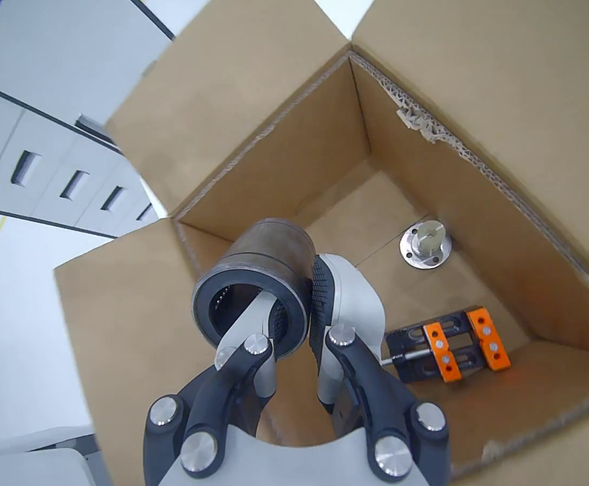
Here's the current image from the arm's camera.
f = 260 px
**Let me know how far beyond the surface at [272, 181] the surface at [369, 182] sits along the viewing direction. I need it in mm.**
approximately 47 mm

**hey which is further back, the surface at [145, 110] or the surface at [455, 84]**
the surface at [145, 110]

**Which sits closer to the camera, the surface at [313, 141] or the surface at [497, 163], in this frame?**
the surface at [497, 163]

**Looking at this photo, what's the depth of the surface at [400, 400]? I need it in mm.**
approximately 71 mm

